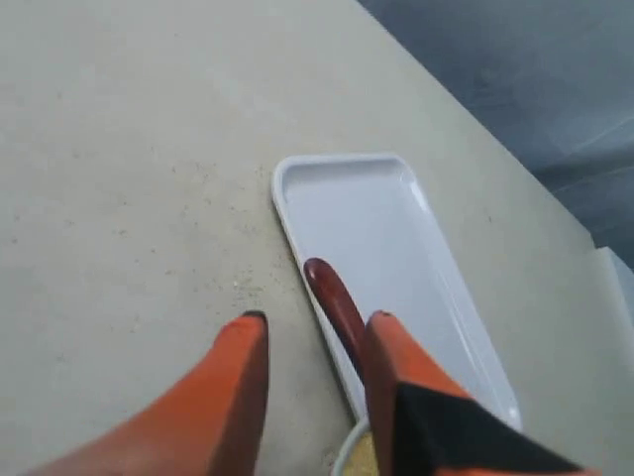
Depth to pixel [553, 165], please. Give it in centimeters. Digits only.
88

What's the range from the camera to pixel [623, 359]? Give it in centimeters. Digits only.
73

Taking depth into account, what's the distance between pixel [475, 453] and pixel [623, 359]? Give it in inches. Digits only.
32

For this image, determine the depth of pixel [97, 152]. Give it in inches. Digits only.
9

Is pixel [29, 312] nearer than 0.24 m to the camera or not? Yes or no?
yes

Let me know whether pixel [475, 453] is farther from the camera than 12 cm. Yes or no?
no

